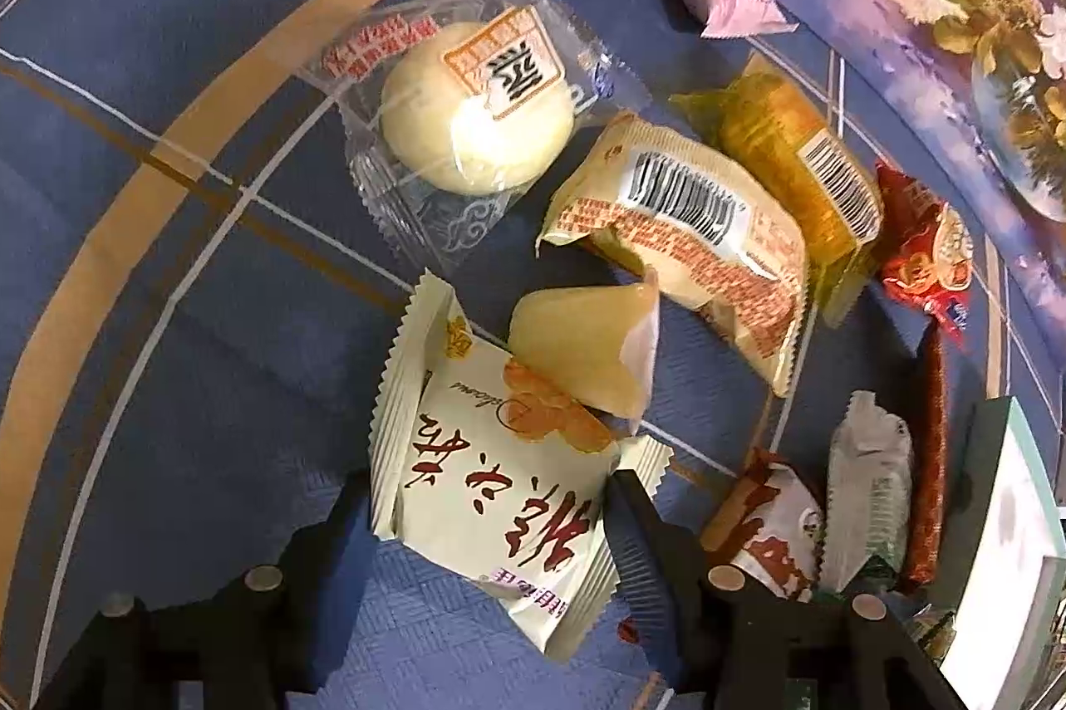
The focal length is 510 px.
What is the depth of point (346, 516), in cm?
9.4
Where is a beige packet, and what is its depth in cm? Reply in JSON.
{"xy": [488, 467], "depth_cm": 11.4}
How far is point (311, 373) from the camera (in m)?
0.139
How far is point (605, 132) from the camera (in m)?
0.146
